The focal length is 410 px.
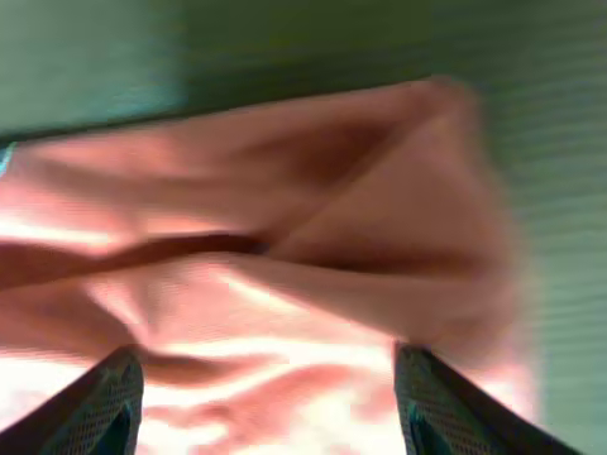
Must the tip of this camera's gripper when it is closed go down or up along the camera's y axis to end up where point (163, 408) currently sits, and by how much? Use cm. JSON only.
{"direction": "down", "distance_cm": 2.2}

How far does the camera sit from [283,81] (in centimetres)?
10.0

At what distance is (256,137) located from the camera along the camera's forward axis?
0.341ft

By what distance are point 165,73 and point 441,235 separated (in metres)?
0.081

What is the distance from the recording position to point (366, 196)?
0.105m

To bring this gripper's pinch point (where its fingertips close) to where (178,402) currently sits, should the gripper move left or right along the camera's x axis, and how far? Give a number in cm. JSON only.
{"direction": "left", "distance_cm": 2.9}

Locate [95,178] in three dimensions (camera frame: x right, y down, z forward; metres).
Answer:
(-0.055, -0.013, 0.104)

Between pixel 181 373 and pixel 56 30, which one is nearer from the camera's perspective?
pixel 56 30

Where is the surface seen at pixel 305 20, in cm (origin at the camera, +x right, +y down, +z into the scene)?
(0.0, -4.8, 9.5)

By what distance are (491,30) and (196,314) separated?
0.328 feet

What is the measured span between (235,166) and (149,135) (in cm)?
2.3

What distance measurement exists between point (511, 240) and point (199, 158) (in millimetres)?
87

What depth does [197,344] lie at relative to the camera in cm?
11.2

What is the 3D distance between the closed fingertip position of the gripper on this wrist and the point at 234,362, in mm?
24

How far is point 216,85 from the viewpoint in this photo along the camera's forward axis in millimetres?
100

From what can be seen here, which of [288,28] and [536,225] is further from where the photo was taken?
[536,225]

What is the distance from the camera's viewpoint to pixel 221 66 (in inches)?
3.86

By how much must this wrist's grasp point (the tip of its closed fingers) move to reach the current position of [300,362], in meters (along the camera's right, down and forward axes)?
(0.008, 0.004, 0.023)

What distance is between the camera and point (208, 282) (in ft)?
0.350

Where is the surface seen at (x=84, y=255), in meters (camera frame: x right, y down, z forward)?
(-0.062, 0.008, 0.110)

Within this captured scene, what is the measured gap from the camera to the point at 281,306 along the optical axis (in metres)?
0.107

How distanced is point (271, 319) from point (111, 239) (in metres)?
0.048

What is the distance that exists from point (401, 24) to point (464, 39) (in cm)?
1.5

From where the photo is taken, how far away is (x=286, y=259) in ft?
0.359
